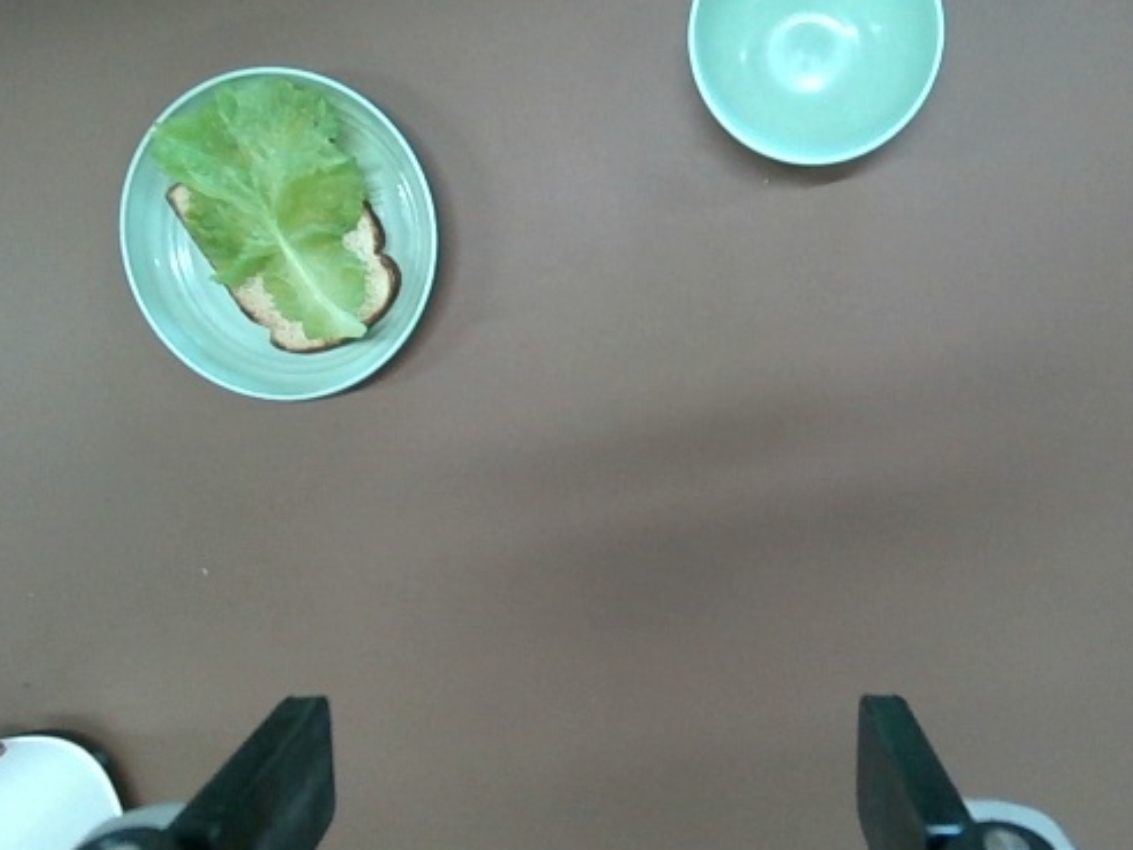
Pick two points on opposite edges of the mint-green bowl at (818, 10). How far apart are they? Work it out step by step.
Real size ≈ 13.5 cm
Edges: (688, 34), (942, 34)
Size in the image = 942 - 688 = 254 px
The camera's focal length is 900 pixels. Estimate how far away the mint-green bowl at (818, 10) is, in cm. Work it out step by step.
Depth = focal length * real size / size in the image = 900 * 13.5 / 254 = 47.8 cm
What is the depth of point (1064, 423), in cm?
54.1
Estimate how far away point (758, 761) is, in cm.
58.3
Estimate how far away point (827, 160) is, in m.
0.484
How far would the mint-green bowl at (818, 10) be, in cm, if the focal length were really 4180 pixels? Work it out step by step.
Depth = focal length * real size / size in the image = 4180 * 13.5 / 254 = 222.2 cm
